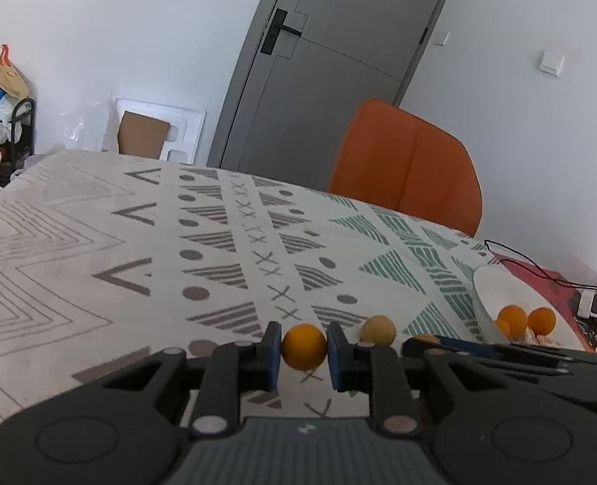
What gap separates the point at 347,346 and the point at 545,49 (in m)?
1.34

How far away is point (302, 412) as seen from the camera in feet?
0.54

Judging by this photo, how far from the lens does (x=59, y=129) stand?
113.7 centimetres

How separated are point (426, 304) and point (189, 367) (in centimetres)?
26.5

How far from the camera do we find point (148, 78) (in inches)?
49.12

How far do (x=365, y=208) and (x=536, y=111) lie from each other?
920 millimetres

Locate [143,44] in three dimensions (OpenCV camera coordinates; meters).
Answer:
(-0.710, -0.905, 1.149)

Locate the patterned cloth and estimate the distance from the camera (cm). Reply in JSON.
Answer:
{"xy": [92, 241], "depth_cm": 21.3}

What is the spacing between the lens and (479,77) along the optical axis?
42.86 inches

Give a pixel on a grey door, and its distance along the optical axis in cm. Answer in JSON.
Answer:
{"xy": [327, 62], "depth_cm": 141.3}

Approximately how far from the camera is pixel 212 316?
0.647 feet

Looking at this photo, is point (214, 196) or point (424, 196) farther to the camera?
point (424, 196)

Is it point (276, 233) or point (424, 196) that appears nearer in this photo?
point (276, 233)

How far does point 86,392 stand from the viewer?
0.198 feet

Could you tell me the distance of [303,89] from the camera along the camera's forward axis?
1.47 metres

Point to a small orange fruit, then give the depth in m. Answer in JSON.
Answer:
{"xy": [304, 347], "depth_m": 0.126}

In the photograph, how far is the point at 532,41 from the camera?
816 millimetres

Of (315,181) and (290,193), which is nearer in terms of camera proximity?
(290,193)

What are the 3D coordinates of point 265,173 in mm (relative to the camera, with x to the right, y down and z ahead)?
(-174, -362, 1662)

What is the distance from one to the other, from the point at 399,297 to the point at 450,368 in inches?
8.59
